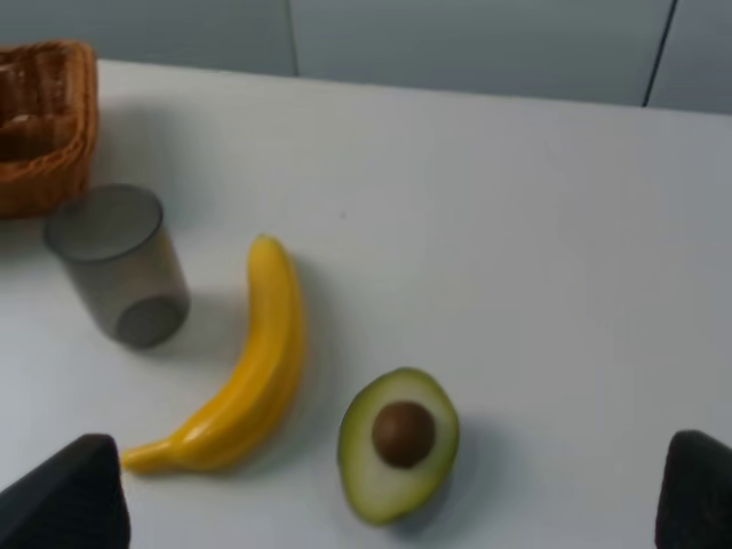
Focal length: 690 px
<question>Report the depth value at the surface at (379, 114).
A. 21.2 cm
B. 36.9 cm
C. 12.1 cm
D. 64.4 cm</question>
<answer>D</answer>
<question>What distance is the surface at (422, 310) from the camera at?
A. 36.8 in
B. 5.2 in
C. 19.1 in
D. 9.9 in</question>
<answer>C</answer>
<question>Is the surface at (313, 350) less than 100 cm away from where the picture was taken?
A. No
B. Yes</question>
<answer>B</answer>
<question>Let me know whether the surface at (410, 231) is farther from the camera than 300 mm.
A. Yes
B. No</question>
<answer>A</answer>
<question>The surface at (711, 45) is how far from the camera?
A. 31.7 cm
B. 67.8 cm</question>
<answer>B</answer>
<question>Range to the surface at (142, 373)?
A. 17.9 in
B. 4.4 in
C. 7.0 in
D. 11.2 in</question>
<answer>A</answer>
